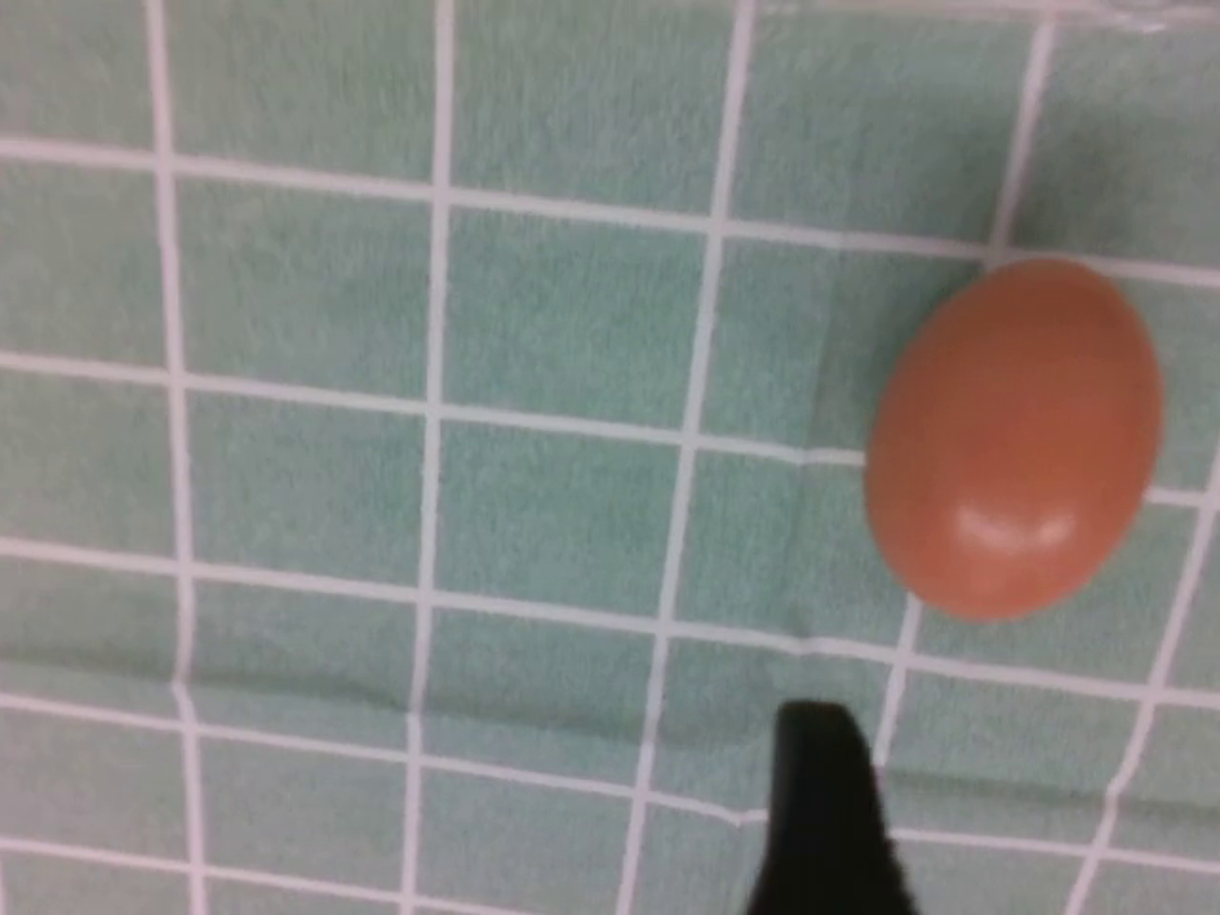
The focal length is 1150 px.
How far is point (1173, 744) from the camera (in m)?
0.24
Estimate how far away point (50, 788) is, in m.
0.26
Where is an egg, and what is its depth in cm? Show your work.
Location: (1015, 439)
Endpoints: (937, 608), (1094, 273)
Size in the image = √((1094 − 937)² + (608 − 273)²) = 370 px
Physical size ≈ 5.7 cm
Distance = focal length × physical size ÷ size in the image = 1150 × 5.7 ÷ 370 = 17.7 cm
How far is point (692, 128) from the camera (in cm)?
19.5
